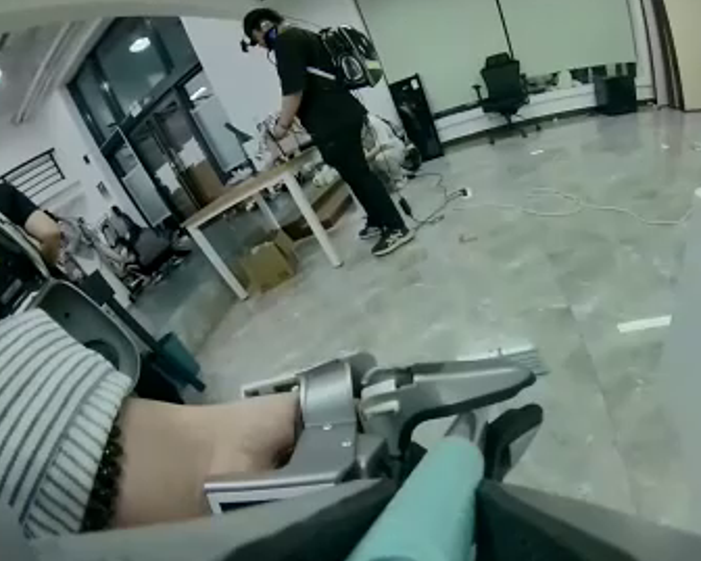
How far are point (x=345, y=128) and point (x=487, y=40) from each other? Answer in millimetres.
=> about 3303 mm
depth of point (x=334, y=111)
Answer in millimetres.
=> about 1764 mm
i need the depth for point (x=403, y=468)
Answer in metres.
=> about 0.164 m
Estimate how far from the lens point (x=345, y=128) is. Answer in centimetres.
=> about 180.3 cm
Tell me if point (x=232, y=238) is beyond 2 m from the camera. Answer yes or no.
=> yes
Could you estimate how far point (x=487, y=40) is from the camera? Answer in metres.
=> about 3.450 m
